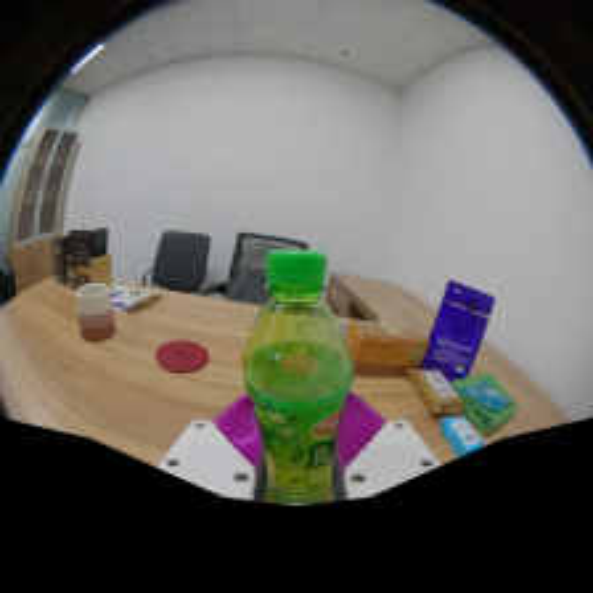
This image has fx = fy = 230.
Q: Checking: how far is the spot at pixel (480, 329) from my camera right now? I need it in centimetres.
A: It's roughly 35 cm from the lens.
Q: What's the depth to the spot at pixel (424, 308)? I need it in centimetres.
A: 99 cm, roughly.
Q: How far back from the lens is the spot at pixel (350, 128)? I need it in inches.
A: About 56 in.
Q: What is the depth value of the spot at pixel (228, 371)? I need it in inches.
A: It's roughly 13 in from the lens.
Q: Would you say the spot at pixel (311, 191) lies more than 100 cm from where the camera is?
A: yes
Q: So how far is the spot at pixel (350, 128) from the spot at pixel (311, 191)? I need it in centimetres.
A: ~66 cm
